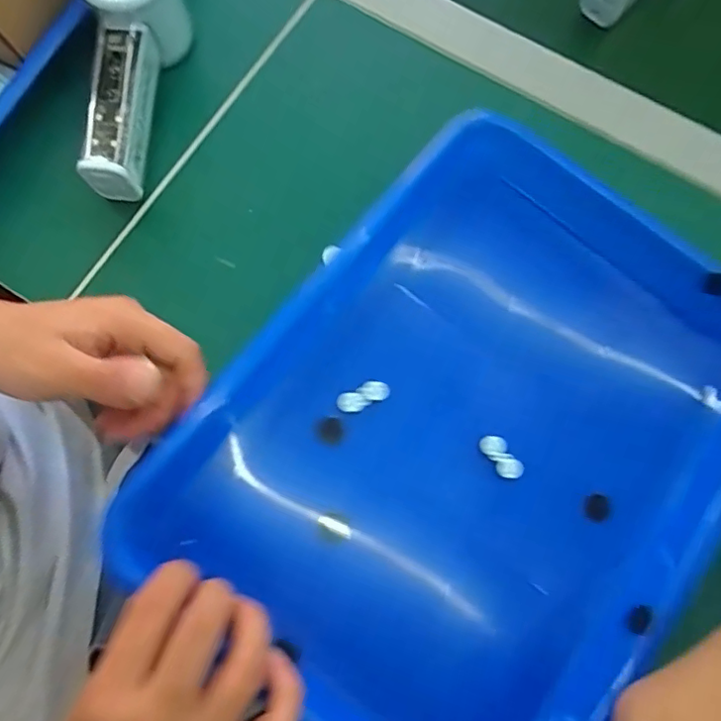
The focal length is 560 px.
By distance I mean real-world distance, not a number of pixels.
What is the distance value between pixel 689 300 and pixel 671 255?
0.029 meters

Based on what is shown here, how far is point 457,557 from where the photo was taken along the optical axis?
1.457 feet

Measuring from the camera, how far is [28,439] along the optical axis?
1.127 feet

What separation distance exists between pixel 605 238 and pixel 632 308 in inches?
1.90

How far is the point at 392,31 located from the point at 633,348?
280mm

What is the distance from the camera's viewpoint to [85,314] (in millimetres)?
262

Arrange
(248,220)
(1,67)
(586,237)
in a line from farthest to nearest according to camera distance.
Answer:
(248,220), (1,67), (586,237)

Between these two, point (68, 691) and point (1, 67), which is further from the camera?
point (1, 67)

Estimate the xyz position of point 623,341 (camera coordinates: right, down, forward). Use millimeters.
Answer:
(173, -12, 366)

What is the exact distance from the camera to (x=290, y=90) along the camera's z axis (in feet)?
1.734

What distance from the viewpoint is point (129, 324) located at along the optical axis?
0.268 m

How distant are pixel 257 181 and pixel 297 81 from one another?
0.138 meters

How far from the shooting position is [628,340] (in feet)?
1.192

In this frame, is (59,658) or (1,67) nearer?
(59,658)

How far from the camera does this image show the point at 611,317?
14.37 inches

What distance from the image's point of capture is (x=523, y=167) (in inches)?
13.60

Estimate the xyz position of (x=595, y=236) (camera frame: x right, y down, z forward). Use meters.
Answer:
(0.144, -0.075, 0.345)

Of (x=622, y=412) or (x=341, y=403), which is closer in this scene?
(x=341, y=403)

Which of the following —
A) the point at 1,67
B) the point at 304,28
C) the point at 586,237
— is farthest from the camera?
the point at 304,28

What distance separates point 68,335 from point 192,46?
26.8cm

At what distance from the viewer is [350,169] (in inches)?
22.52

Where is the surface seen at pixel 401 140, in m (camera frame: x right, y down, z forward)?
(0.037, -0.195, 0.510)

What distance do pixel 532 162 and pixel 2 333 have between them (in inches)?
11.77
